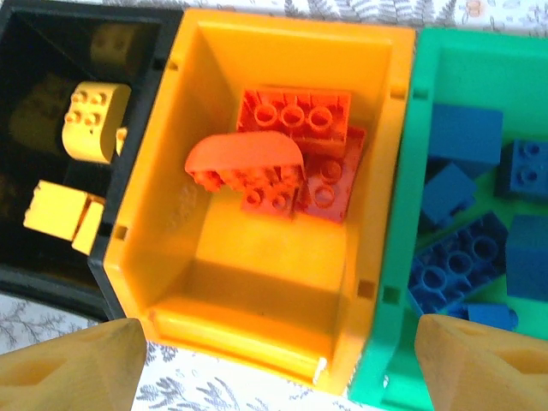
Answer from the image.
(1) Which way should the black bin seen at 79,175 slide to reach the nearer side edge of the photo, right or left?
[a] left
[b] right
Solution: a
(2) If x were measured leftward from the right edge, which of the green bin seen at 398,214 and the image centre would have the higher x, the object or the centre?
[a] the centre
[b] the object
Solution: a
